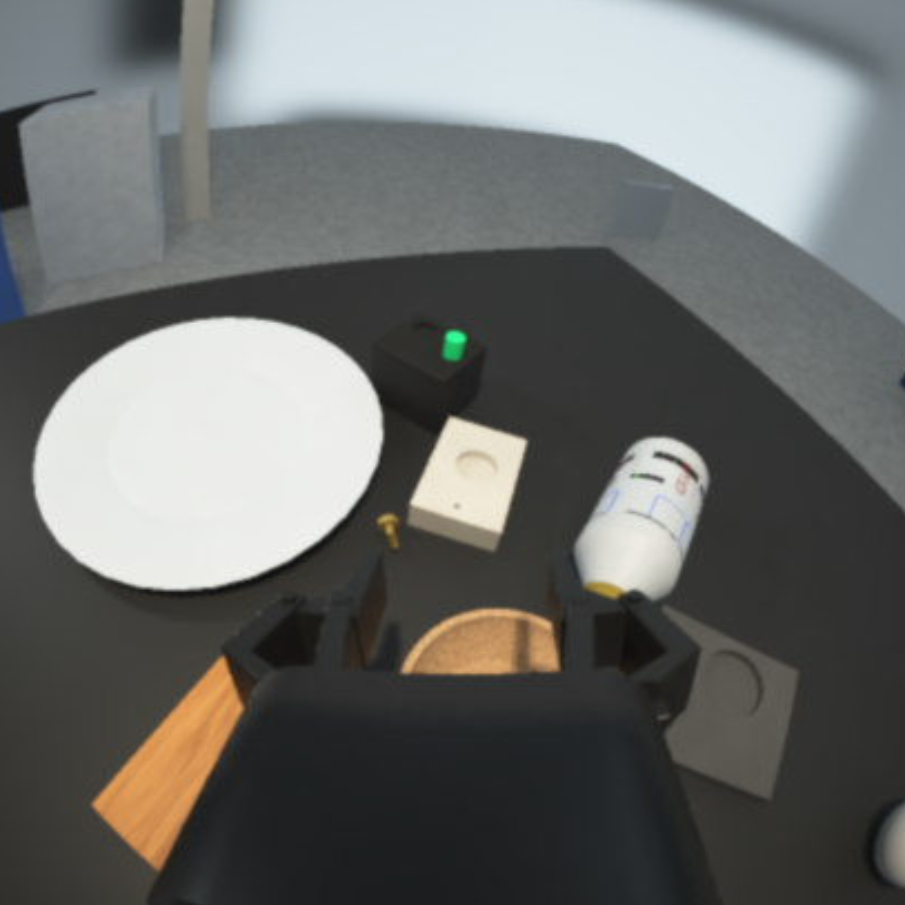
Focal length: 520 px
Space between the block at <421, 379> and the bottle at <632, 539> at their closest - 4.8in
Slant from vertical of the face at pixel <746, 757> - 90 degrees
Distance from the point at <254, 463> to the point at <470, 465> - 5.5in
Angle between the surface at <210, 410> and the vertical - 90 degrees
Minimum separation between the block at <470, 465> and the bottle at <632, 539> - 1.7in
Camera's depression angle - 46 degrees
